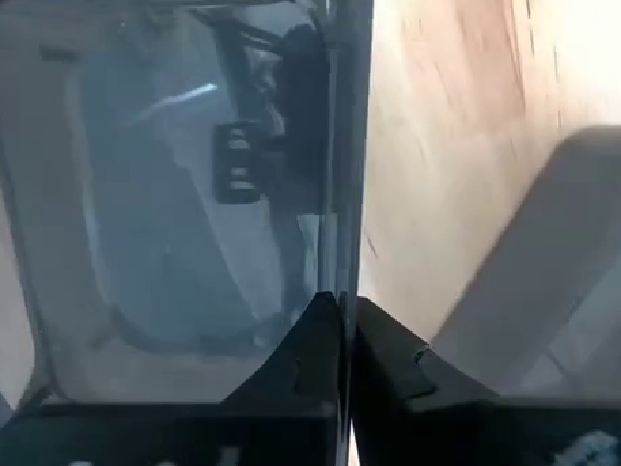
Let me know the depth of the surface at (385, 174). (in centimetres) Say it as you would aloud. twenty-one centimetres
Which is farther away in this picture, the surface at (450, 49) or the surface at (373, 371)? the surface at (450, 49)
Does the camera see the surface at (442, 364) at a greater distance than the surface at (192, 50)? no
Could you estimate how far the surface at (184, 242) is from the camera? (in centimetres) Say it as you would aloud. twenty-one centimetres
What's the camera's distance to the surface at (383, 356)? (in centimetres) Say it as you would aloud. seven centimetres
